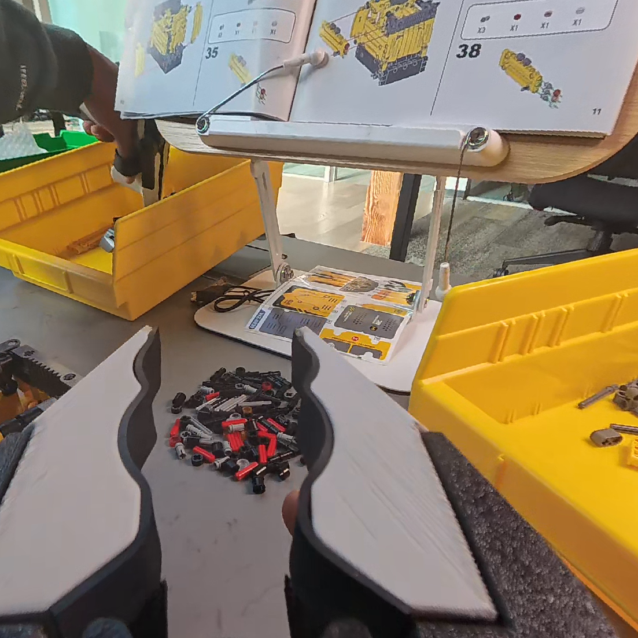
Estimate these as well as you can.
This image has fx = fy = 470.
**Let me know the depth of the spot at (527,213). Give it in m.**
Roughly 3.567 metres from the viewpoint.

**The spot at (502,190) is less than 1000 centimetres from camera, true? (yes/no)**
yes

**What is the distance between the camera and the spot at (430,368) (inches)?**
Roughly 10.8 inches from the viewpoint.

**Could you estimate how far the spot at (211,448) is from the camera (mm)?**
276 millimetres, roughly.

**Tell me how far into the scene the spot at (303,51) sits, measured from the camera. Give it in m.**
The spot at (303,51) sits about 0.349 metres away.

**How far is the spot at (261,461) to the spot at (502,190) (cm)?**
Around 411.9 centimetres, point to point.

